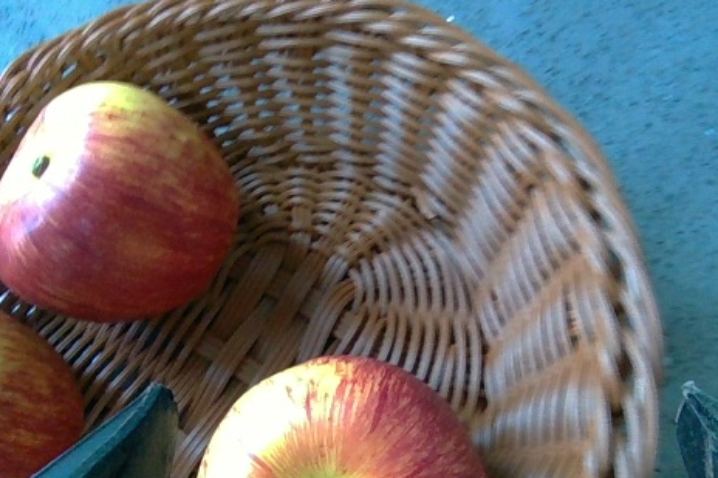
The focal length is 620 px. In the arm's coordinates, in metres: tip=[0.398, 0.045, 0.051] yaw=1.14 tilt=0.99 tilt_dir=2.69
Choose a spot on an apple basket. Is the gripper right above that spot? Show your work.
Apple basket: pixel (437, 226)
Spot straight below the gripper: (395, 450)
Offset right in the image ≈ 0.022 m
Offset up in the image ≈ 0.097 m
Image right, in the arm's axes = (cos(yaw), sin(yaw)) = (cos(1.14), sin(1.14)) = (0.418, 0.909)
Image up, in the arm's axes = (-sin(yaw), cos(yaw)) = (-0.909, 0.418)
Move = offset right · image right + offset up · image up = 0.022 · (0.418, 0.909) + 0.097 · (-0.909, 0.418) = (-0.079, 0.061) m
New position = tip + move = (0.398, 0.045) + (-0.079, 0.061) = (0.319, 0.106) m
Length of the move = √((-0.079)² + 0.061²) = 0.100 m
Lined up (within 0.02 m)? 0.100 ≥ 0.02, so no
